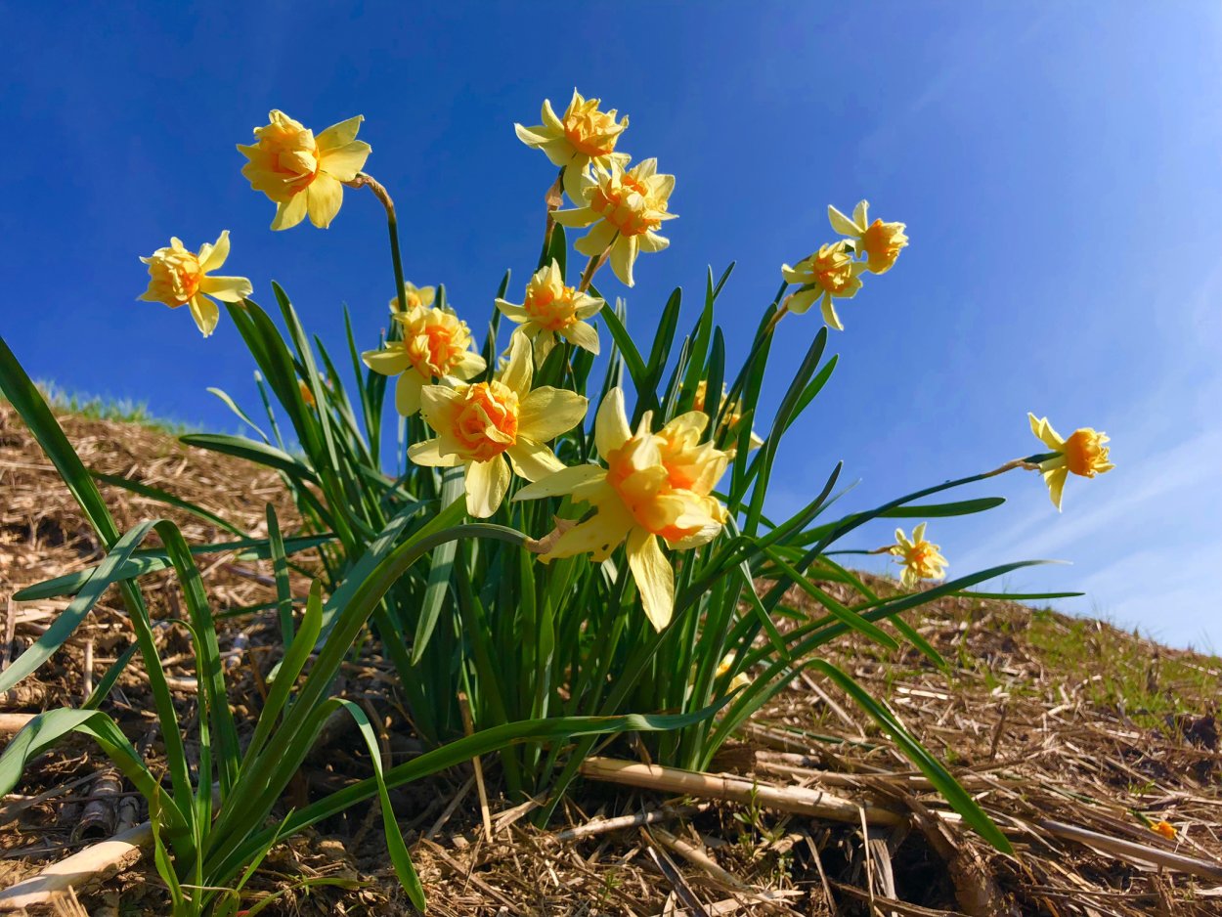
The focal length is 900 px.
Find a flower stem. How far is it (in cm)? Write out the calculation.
Location: (389, 224)
Opposite edges: (365, 172), (401, 303)
Size in the image = sqrt((401 - 365)**2 + (303 - 172)**2) = 136 px
Real size ~ 6.6 cm
Depth = focal length * real size / size in the image = 900 * 6.6 / 136 = 43.7 cm
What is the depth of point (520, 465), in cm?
32.9
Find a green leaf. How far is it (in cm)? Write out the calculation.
Location: (920, 757)
Opposite edges: (822, 659), (1011, 852)
Size in the image = sqrt((1011 - 822)**2 + (852 - 659)**2) = 270 px
Real size ~ 12.5 cm
Depth = focal length * real size / size in the image = 900 * 12.5 / 270 = 41.7 cm
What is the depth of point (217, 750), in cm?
38.5
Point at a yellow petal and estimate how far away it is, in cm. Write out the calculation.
Location: (651, 576)
Opposite edges: (638, 528), (665, 625)
Size in the image = sqrt((665 - 638)**2 + (625 - 528)**2) = 101 px
Real size ~ 3.2 cm
Depth = focal length * real size / size in the image = 900 * 3.2 / 101 = 28.5 cm
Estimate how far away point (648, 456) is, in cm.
26.7
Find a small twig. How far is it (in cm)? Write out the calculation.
Location: (737, 791)
Opposite edges: (583, 764), (903, 818)
Size in the image = sqrt((903 - 583)**2 + (818 - 764)**2) = 325 px
Real size ~ 16.6 cm
Depth = focal length * real size / size in the image = 900 * 16.6 / 325 = 46.0 cm
